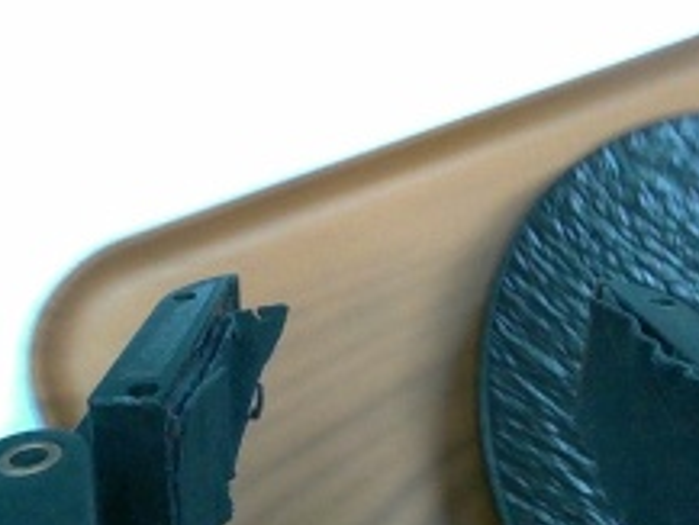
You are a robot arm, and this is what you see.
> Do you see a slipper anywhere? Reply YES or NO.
NO
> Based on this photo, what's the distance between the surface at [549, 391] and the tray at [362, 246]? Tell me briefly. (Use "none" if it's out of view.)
About 67 millimeters, straight-line.
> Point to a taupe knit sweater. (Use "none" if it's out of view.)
none
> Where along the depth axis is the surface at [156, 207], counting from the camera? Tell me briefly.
Around 212 millimeters.
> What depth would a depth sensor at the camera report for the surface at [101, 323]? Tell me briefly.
Approximately 184 millimeters.
